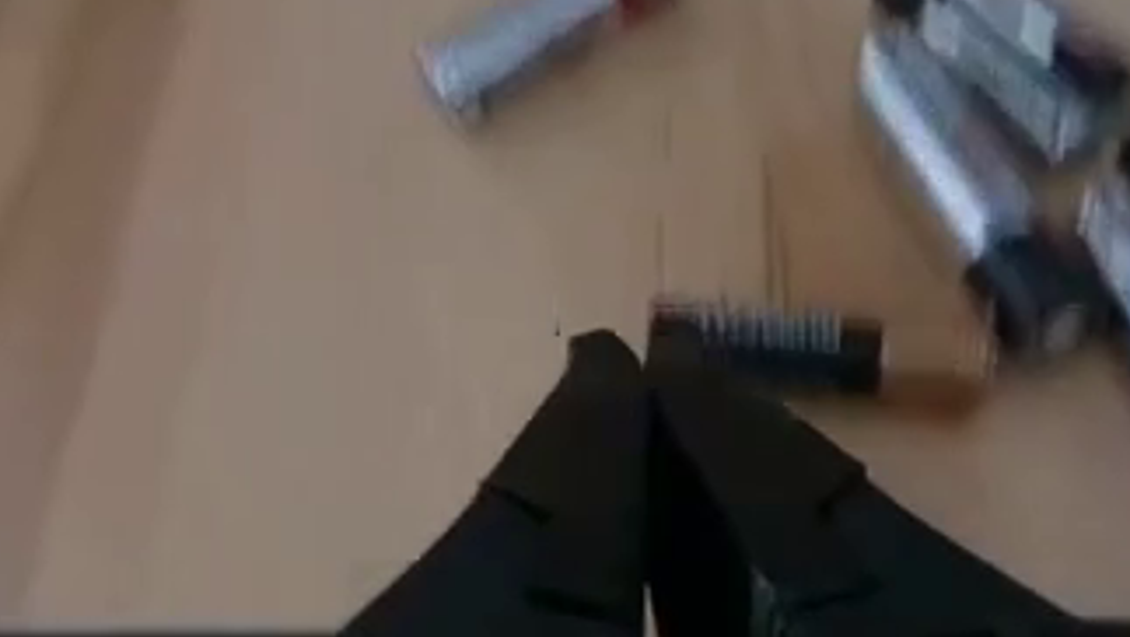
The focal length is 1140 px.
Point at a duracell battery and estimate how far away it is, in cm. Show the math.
Location: (1030, 271)
Opposite edges: (930, 210), (1013, 163)
Apparent span = sqrt((1013 - 930)^2 + (210 - 163)^2) = 95 px
Actual span: about 1.3 cm
Depth = focal length * actual span / apparent span = 1140 * 1.3 / 95 = 15.6 cm
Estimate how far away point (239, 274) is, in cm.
18.8
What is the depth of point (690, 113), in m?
0.184
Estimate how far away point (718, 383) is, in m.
0.092
